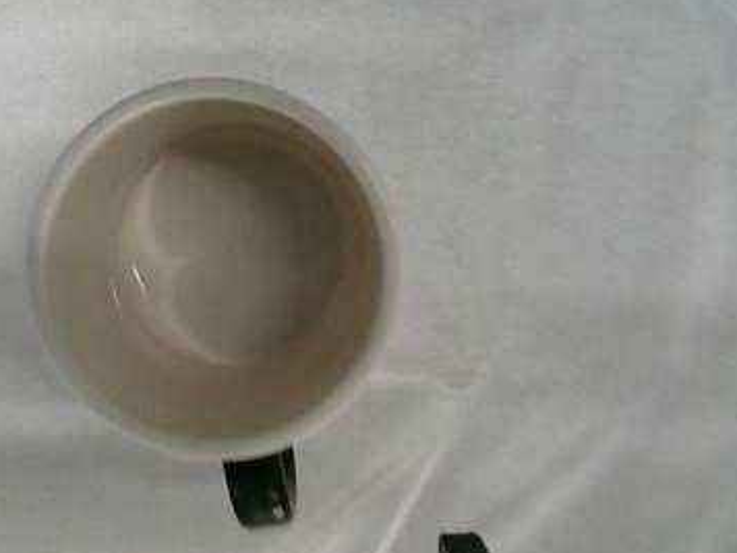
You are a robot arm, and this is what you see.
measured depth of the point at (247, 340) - 265 mm
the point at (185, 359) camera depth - 261 mm
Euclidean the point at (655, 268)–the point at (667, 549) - 96 mm
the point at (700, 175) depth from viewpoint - 279 mm
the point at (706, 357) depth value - 284 mm
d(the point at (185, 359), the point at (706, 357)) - 174 mm
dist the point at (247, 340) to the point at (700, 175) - 159 mm
